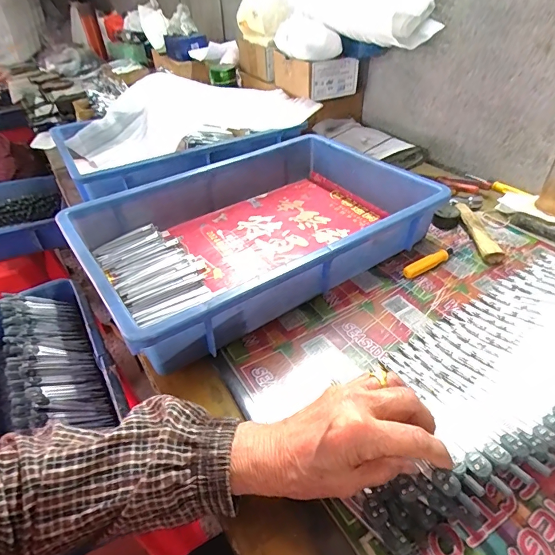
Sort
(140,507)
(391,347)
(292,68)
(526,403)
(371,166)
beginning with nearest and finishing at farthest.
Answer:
(140,507), (526,403), (391,347), (371,166), (292,68)

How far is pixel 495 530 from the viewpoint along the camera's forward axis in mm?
278

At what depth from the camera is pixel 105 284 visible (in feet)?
1.240

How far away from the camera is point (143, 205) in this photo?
0.560m

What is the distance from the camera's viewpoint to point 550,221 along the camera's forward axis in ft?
1.784

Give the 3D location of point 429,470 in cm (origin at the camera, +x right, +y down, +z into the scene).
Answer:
(10.8, 13.6, 27.7)

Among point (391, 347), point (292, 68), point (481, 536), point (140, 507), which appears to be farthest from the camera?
point (292, 68)

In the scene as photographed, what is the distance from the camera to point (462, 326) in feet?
1.369

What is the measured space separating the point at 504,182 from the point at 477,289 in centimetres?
28.4

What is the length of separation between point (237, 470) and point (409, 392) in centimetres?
12.9

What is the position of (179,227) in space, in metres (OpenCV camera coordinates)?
(-0.149, -0.076, 0.597)

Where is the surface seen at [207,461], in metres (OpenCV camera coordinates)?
(-0.047, 0.123, 0.263)

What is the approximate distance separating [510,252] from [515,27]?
32.0cm

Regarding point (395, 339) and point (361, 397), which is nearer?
point (361, 397)

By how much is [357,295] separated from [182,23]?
961mm

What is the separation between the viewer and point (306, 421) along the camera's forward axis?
0.269 metres

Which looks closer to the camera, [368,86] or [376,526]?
[376,526]

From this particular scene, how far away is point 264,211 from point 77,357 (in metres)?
0.358

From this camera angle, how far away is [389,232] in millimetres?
464

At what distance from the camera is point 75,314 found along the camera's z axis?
2.156 ft

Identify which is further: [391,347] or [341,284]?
[341,284]

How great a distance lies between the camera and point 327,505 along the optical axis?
0.286 meters

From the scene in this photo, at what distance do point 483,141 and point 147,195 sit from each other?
54.7cm
